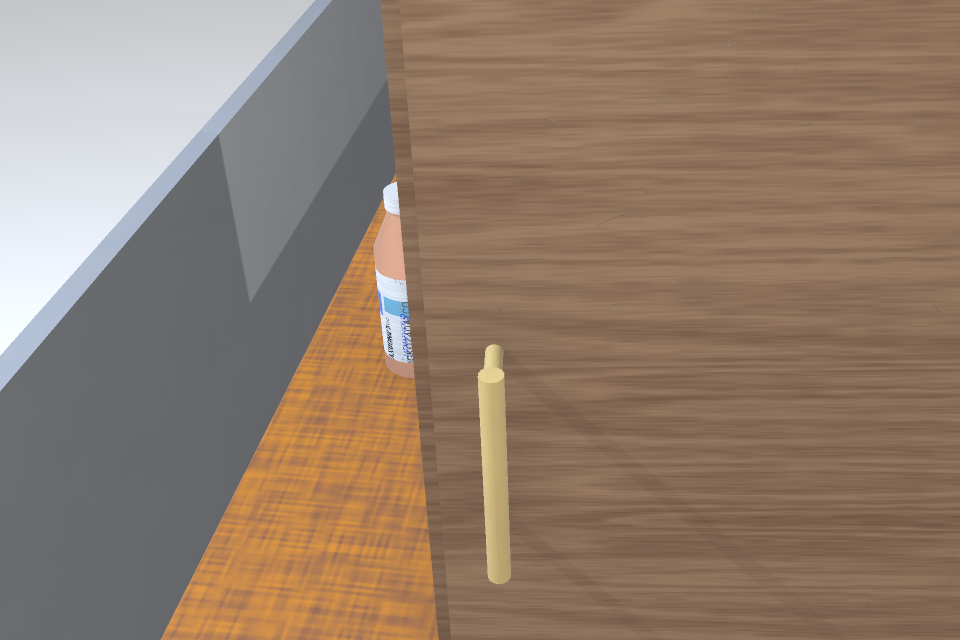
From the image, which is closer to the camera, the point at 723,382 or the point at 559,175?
the point at 559,175

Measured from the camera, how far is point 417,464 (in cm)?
81.1

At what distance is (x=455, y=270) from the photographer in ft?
1.497

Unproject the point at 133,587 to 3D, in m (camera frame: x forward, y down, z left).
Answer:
(0.876, 0.212, 0.275)

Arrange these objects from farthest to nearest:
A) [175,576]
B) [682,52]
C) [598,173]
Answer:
[175,576] → [598,173] → [682,52]

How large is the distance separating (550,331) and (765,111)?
127mm

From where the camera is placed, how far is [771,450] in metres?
0.503

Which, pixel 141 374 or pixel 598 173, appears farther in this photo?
pixel 141 374

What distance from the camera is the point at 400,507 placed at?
2.540ft

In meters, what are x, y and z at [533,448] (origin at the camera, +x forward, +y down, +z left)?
(0.509, 0.059, -0.025)

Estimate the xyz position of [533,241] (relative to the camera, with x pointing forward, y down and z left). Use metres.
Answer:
(0.447, -0.032, -0.022)

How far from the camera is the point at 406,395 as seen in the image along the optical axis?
0.880m

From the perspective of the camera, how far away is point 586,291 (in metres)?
0.459

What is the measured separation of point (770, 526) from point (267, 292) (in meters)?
0.715

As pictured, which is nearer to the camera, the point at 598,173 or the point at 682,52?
the point at 682,52

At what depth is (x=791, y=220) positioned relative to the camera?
436 mm

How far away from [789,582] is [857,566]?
0.034 m

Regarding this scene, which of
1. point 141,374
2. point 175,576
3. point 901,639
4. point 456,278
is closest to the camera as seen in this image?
point 456,278

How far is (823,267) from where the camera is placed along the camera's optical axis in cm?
44.8

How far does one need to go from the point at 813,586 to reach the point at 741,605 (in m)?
0.037

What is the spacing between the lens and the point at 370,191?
1.507 meters

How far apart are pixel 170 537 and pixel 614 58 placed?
0.681 metres

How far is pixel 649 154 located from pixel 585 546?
212mm
